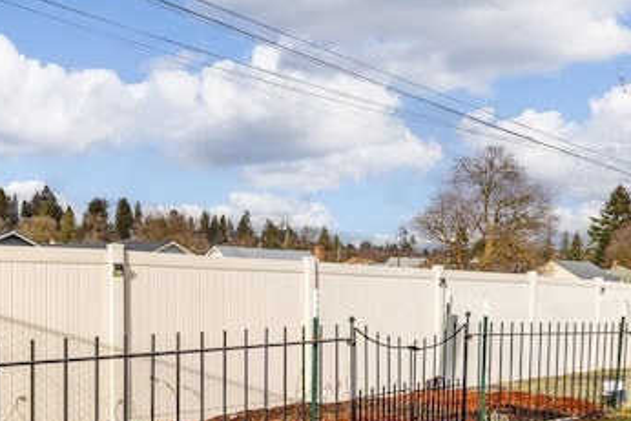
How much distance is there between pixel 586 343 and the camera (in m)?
13.3

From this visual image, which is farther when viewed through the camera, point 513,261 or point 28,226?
point 28,226

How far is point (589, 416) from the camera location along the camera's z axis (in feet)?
24.4

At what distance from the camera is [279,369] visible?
8.01 metres

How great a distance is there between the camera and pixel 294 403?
7884 millimetres

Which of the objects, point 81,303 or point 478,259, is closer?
point 81,303

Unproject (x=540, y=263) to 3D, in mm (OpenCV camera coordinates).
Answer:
(11990, 2933, 36173)

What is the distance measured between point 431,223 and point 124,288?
2798 cm

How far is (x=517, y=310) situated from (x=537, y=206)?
22253mm

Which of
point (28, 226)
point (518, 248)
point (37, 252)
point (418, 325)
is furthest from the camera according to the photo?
point (28, 226)

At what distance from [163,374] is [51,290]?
147cm

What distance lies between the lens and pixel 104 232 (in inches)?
2239

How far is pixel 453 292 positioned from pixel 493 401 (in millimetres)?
2451

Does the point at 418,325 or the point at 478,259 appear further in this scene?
the point at 478,259

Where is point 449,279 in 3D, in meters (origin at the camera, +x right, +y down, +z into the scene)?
(2.05, 1.09, 10.26)

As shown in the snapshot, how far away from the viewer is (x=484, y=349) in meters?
6.12

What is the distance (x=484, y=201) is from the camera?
32.7 meters

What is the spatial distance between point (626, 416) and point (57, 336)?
21.0 feet

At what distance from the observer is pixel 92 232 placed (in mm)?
55079

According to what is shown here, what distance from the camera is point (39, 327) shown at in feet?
18.6

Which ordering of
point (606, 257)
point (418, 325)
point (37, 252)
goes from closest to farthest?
point (37, 252) → point (418, 325) → point (606, 257)

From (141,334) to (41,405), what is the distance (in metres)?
1.21

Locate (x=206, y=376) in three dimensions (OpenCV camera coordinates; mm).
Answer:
(-1175, 1800, 6930)
